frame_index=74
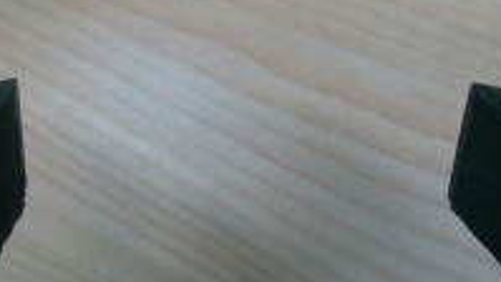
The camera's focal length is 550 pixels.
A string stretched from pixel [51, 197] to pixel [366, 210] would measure 8.9 cm.
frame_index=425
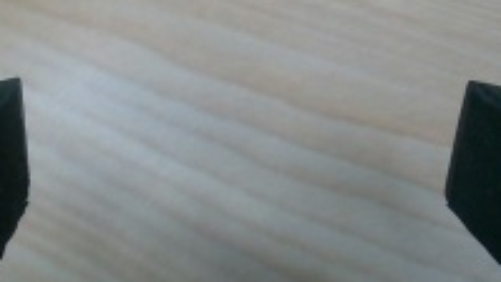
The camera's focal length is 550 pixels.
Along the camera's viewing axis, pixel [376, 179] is 14.9 cm out.
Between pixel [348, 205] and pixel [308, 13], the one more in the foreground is pixel [348, 205].
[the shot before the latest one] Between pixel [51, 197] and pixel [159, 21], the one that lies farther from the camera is pixel [159, 21].
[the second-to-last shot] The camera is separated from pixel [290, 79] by 17.8 cm.
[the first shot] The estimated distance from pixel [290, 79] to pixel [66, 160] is 7.5 cm.
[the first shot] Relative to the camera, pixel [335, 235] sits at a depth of 15.6 cm.
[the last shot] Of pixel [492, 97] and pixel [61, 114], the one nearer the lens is pixel [492, 97].
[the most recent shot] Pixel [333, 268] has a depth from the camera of 13.8 cm.
